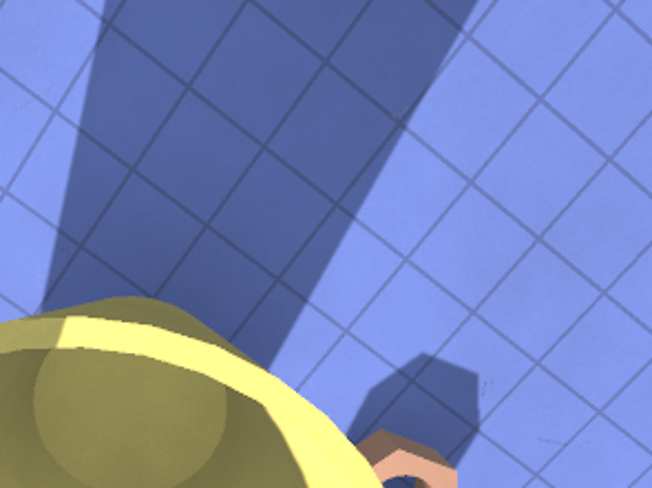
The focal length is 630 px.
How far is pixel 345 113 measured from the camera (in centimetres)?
15.2

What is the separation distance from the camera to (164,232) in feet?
0.474

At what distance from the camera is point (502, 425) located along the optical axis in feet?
0.548

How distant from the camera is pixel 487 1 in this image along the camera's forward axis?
15.8 centimetres

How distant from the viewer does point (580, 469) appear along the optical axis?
0.567ft

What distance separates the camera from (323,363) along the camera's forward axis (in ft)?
0.510
